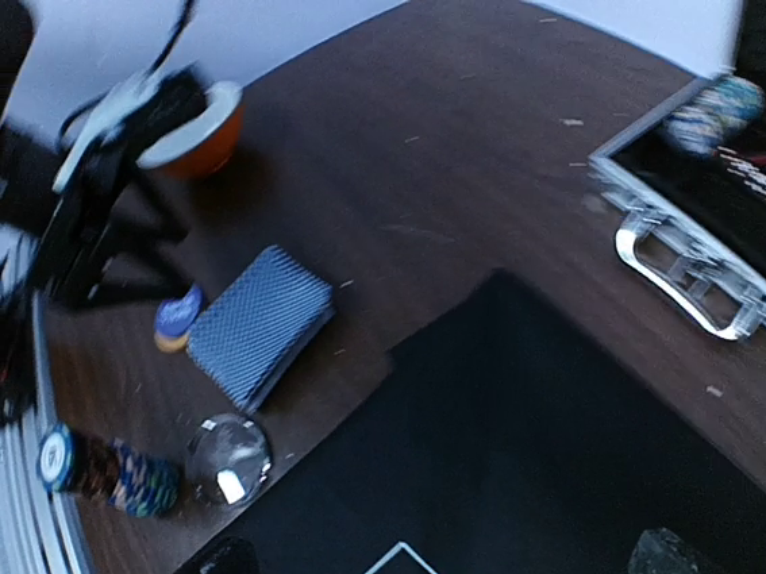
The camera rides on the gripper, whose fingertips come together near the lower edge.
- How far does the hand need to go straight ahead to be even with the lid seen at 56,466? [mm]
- About 73 millimeters.
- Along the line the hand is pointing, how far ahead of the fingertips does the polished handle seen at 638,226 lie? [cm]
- About 21.7 centimeters.
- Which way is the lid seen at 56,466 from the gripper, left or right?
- Left.
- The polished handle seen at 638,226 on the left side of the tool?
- No.
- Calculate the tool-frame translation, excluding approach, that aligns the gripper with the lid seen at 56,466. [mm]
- Left by 212 millimeters, down by 60 millimeters.
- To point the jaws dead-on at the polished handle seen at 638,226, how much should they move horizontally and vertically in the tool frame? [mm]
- Right by 129 millimeters, up by 33 millimeters.
